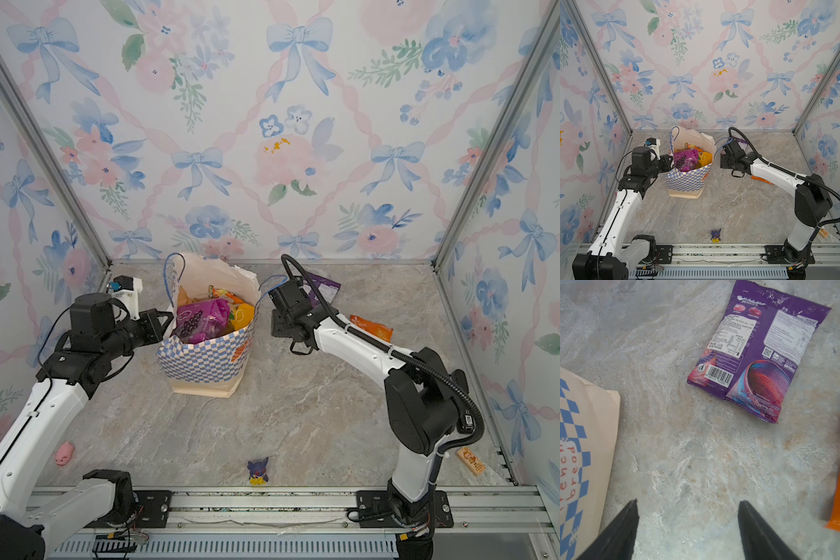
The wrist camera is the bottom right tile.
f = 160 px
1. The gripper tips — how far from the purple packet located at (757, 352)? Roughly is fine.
20 centimeters
